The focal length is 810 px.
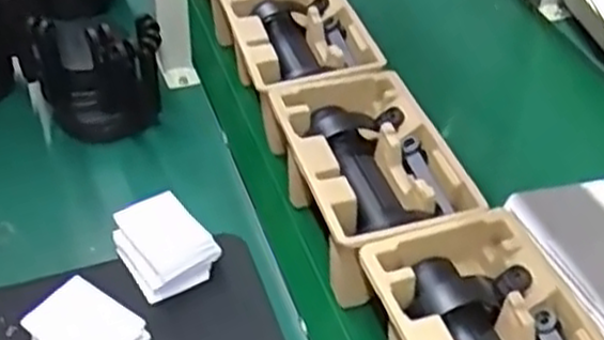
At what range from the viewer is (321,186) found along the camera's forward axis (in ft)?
2.45

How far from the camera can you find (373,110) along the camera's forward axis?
864 millimetres

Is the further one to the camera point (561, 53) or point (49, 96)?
point (561, 53)

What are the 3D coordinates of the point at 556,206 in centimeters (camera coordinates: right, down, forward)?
(24.8, 3.6, 78.6)

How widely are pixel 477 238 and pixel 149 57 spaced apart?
405 millimetres

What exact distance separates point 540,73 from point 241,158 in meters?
0.61

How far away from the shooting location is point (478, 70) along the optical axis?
5.044 ft

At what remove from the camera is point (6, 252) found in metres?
0.83

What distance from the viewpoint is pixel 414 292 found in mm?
671

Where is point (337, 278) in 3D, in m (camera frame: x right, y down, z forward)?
(0.034, 0.103, 0.775)

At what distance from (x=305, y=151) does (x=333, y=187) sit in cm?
5.0

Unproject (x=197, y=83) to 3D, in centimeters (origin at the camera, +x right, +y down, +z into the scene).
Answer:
(-13.3, -10.9, 102.7)

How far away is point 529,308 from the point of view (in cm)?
65.9

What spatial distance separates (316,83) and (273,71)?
0.07 metres

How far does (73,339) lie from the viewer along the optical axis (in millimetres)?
696

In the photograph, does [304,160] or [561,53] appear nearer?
[304,160]

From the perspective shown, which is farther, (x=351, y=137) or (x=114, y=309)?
(x=351, y=137)

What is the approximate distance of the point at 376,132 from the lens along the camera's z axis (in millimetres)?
833

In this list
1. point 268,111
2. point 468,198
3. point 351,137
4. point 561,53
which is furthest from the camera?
point 561,53

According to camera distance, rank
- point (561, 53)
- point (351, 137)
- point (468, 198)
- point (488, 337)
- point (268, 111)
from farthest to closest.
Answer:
1. point (561, 53)
2. point (268, 111)
3. point (351, 137)
4. point (468, 198)
5. point (488, 337)

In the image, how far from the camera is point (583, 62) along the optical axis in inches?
50.80

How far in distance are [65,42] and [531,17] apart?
0.80 metres

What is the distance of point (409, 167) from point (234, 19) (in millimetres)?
310
